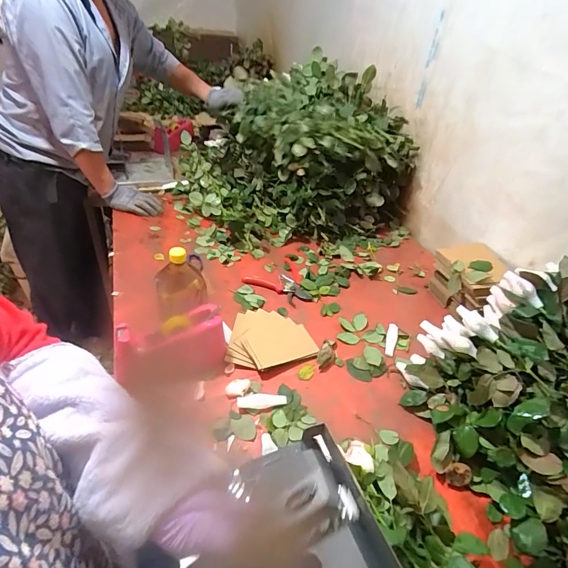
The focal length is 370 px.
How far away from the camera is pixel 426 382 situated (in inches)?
26.78

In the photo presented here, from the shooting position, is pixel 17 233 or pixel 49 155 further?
pixel 17 233

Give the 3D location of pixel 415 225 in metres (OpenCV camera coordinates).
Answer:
(0.422, -0.188, 1.202)

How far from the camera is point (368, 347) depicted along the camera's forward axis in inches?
31.20

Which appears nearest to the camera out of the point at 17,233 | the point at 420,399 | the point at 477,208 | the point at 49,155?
the point at 420,399

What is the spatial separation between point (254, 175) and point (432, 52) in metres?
0.61

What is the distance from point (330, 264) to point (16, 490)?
0.85 meters

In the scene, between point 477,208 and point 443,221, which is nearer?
point 477,208

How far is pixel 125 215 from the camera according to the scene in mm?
1141

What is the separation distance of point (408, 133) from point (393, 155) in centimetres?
10.6

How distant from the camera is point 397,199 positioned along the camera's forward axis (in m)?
1.21

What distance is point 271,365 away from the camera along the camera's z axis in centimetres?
71.6

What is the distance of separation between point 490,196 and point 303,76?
29.48 inches

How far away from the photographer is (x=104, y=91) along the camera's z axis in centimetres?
104.7

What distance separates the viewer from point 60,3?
0.88 m

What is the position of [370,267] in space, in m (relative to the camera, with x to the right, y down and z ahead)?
(0.233, -0.044, 1.010)

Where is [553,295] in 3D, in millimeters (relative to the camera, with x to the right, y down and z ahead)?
(467, 21, 648)

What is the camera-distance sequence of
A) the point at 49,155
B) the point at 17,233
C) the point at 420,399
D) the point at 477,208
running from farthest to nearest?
the point at 17,233
the point at 49,155
the point at 477,208
the point at 420,399

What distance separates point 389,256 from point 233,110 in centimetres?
68.0

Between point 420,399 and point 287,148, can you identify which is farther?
point 287,148

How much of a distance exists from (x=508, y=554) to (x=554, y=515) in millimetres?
85

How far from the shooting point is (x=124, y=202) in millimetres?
1140

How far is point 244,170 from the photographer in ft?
4.19
